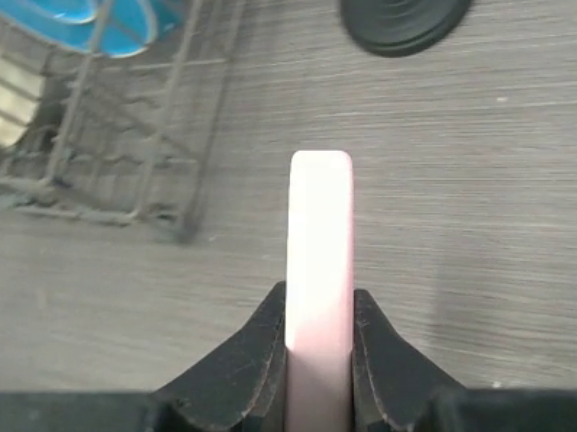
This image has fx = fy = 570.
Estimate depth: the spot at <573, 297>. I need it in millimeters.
325 millimeters.
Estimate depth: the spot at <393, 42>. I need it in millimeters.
428 millimeters.
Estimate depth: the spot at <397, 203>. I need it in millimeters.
400 millimeters.
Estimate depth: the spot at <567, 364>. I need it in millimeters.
316 millimeters.
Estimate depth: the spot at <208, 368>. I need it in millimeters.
91 millimeters.
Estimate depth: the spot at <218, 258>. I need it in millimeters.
464 millimeters.
